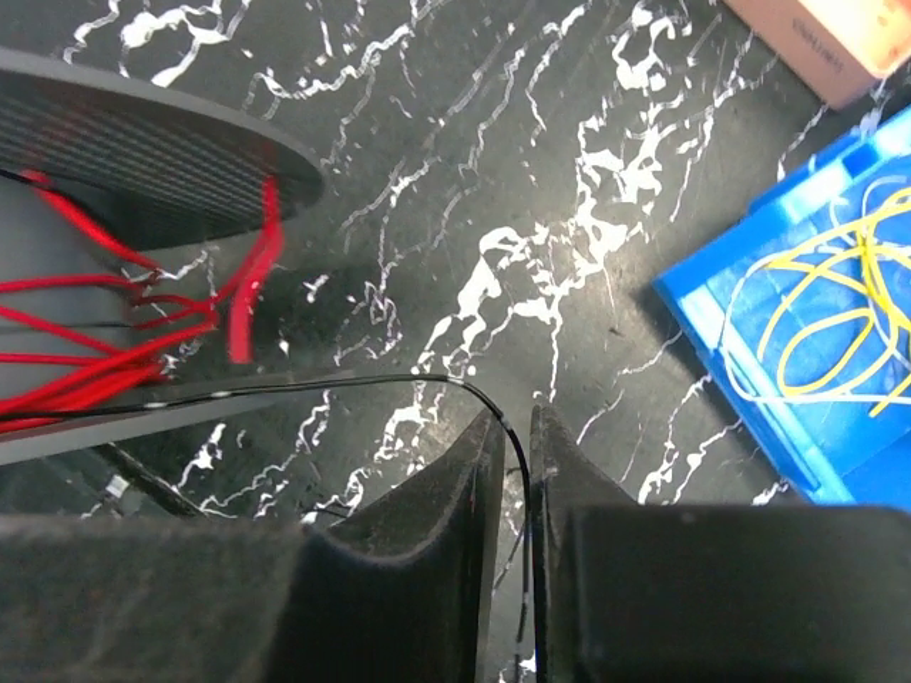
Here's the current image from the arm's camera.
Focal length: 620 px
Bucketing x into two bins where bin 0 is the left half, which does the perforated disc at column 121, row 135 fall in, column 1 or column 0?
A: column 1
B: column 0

B

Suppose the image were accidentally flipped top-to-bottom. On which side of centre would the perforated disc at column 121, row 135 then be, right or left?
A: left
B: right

A

